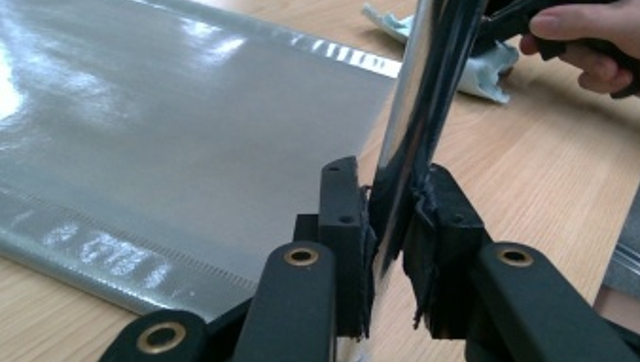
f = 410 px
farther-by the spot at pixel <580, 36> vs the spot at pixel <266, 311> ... 0.222m.
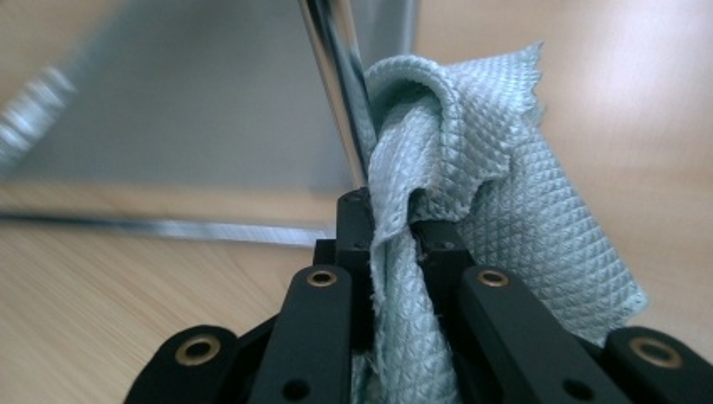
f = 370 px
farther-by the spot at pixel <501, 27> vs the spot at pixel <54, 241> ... 0.031m.
